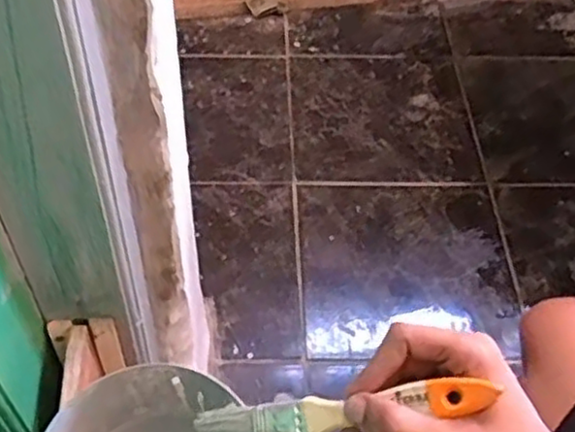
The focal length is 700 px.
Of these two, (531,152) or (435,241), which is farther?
(531,152)

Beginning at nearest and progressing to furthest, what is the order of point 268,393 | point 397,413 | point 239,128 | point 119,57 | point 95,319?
point 397,413
point 119,57
point 95,319
point 268,393
point 239,128

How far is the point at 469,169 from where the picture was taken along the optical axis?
1137mm

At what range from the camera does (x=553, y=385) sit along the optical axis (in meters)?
0.618

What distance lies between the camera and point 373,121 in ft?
3.877

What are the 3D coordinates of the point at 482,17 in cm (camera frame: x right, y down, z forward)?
(37.8, -38.4, 139.0)

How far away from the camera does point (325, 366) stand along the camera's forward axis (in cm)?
89.7

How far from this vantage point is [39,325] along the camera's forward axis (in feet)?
1.738

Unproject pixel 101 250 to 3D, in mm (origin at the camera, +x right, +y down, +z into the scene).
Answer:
(-129, 24, 481)

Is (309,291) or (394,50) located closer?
(309,291)

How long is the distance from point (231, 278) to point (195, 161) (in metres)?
0.223

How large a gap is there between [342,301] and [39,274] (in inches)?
21.25

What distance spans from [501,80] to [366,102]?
0.249 m

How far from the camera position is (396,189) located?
1.083 meters

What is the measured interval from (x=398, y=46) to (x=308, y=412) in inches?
40.22

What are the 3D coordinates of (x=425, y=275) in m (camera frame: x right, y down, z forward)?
(0.193, 0.083, 0.995)

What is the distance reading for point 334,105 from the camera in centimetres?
119.8

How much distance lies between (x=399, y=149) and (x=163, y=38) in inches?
24.34

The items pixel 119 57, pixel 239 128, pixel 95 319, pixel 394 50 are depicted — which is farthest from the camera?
pixel 394 50

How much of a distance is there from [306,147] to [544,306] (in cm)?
54.1

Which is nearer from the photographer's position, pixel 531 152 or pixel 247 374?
pixel 247 374

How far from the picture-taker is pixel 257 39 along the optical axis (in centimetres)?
131.2

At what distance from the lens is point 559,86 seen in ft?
4.050
